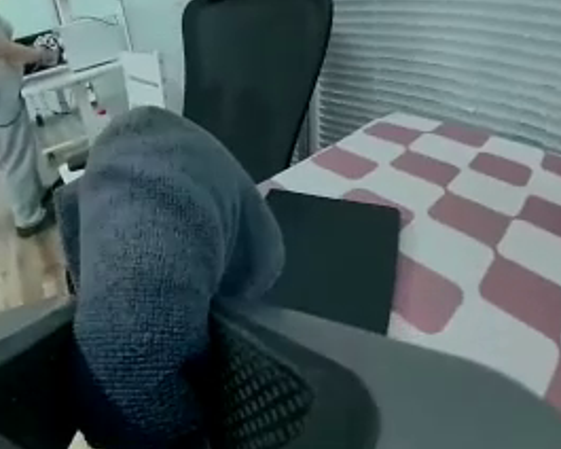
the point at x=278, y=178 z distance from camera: 45 cm
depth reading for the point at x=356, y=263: 32 cm
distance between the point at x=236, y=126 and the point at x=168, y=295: 71 cm
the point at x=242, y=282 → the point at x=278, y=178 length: 34 cm
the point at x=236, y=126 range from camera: 75 cm
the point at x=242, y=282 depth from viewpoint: 13 cm
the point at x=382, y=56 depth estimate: 62 cm
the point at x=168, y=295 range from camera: 9 cm
